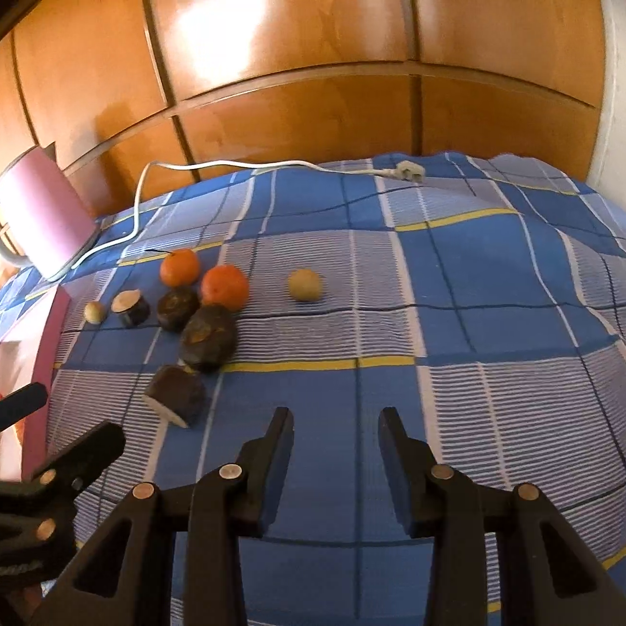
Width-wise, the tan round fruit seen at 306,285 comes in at 26 millimeters.
